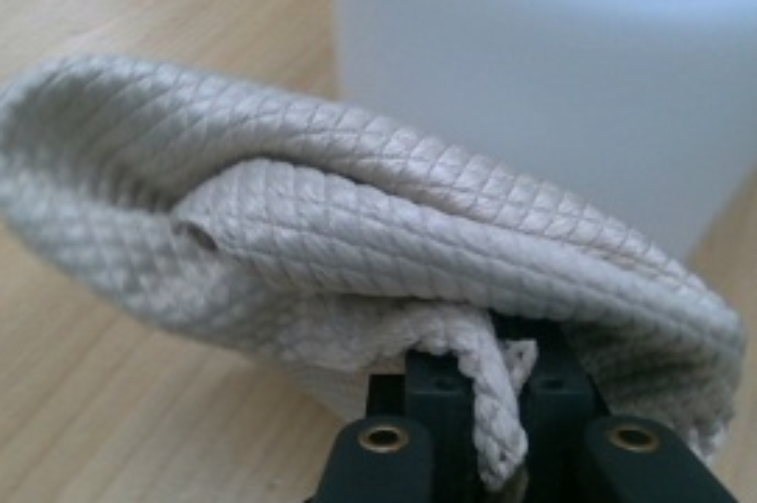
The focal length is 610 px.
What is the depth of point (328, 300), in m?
0.101
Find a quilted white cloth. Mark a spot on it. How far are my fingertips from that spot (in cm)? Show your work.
Where the fingertips would meet: pixel (465, 342), depth ≈ 11.2 cm
Quilted white cloth: pixel (300, 233), depth ≈ 8.8 cm
Ahead = object depth − fingertip depth = 8.8 − 11.2 = -2.4 cm
Right of the fingertips ≈ -2.6 cm
Down from the fingertips ≈ -1.7 cm
Straight-line distance = √(ahead² + right² + down²) = √((-2.4)² + (-2.6)² + (-1.7)²) = 3.9 cm
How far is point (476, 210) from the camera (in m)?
0.089
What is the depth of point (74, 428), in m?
0.157
